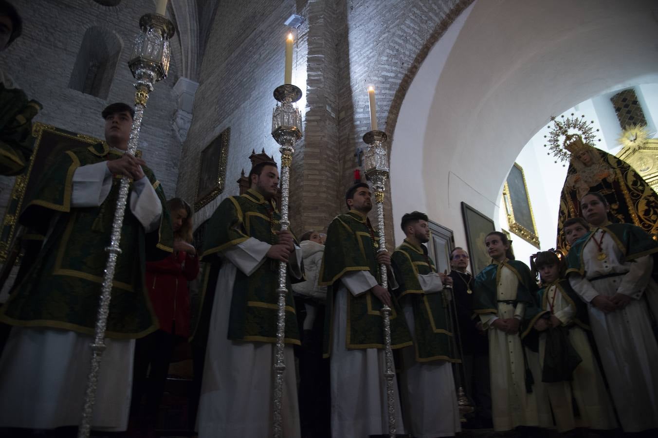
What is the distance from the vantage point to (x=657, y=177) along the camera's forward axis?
934 centimetres

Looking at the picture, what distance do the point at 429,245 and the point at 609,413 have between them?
286 centimetres

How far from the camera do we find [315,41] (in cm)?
695

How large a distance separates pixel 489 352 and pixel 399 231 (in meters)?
2.12

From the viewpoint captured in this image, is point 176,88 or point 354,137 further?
point 176,88

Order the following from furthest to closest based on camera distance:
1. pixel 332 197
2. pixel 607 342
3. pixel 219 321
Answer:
pixel 332 197 → pixel 607 342 → pixel 219 321

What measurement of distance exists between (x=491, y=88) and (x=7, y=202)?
7894 mm

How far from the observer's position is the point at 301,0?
24.8 ft

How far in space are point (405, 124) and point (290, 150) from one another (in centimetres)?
361

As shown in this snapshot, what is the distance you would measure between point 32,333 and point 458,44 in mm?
5907

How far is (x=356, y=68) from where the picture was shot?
6695mm

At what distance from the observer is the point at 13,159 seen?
2.03 metres

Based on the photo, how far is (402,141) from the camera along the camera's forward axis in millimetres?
6125

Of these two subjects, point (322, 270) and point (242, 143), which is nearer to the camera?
point (322, 270)

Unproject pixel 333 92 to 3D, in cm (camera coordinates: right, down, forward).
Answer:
(6, -184, 673)

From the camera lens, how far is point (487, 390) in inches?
164

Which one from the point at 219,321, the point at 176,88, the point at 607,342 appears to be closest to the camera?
the point at 219,321

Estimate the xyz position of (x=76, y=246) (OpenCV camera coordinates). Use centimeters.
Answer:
(-115, 13, 211)

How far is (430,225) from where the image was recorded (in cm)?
595

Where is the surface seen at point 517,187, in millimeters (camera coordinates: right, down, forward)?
(4790, -812, 11797)

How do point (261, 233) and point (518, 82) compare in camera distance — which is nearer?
point (261, 233)

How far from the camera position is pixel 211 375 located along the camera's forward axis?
2471 millimetres

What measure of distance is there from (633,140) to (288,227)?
412 inches
